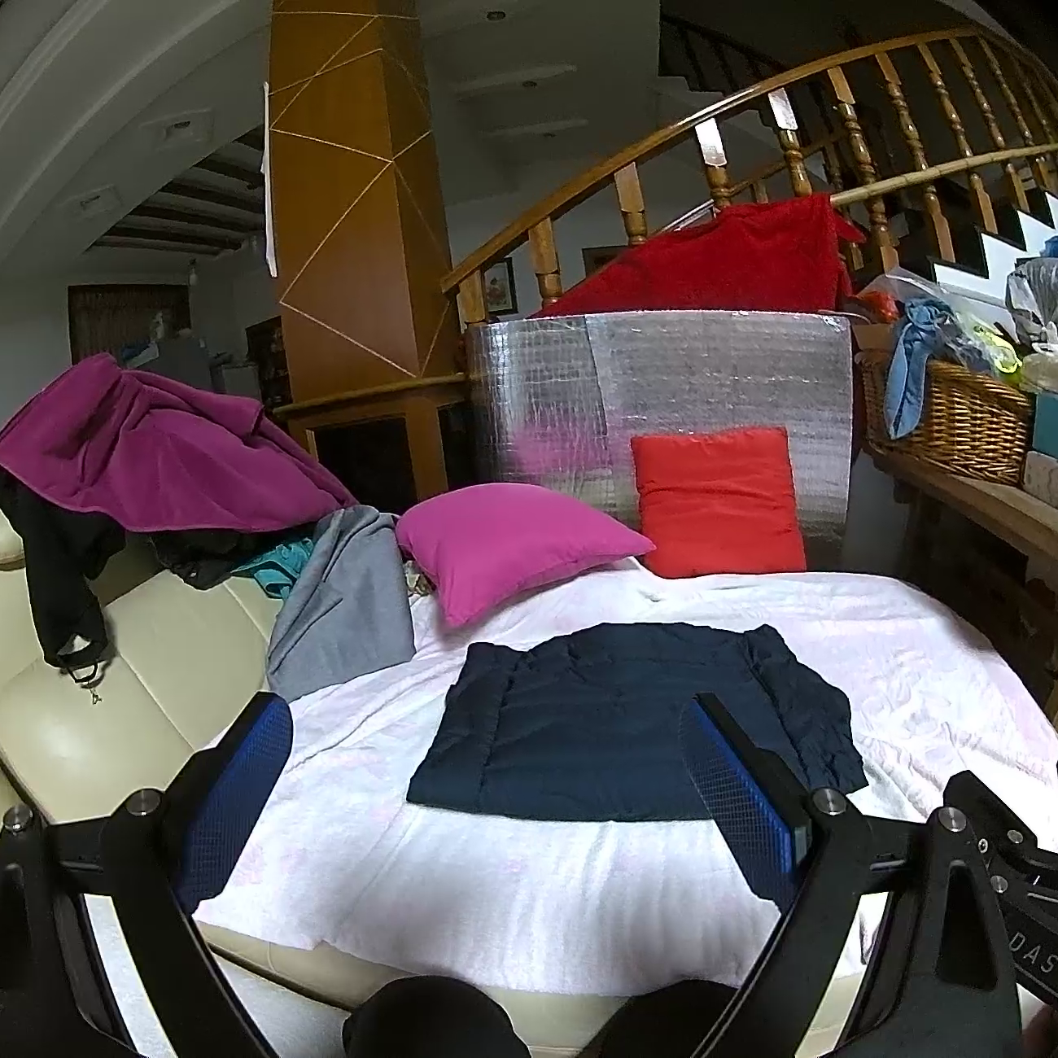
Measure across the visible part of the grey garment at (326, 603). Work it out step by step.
Real span ≈ 23.3 cm
Edges: (279, 612), (406, 588)
Apparent span = sqrt((406 - 279)^2 + (612 - 588)^2) = 129 px
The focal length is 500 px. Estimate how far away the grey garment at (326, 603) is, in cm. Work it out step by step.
Distance = focal length * real span / apparent span = 500 * 23.3 / 129 = 90.3 cm
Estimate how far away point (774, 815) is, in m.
0.066
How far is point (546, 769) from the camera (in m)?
0.473
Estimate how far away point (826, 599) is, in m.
0.795
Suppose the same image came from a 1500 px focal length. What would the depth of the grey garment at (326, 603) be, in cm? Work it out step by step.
Distance = focal length * real span / apparent span = 1500 * 23.3 / 129 = 270.9 cm
